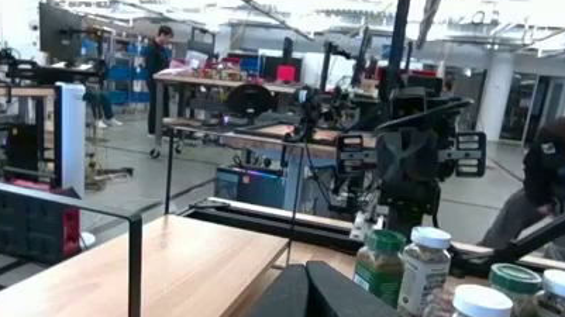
Prompt: If you numbered the green lid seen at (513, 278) and the green-lidded jar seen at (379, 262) from left to right, which would get number 1: the green lid or the green-lidded jar?
a: the green lid b: the green-lidded jar
Response: b

Prompt: If this photo were cropped to just its left half, would most of the green lid survive the crop?
a: no b: yes
Response: a

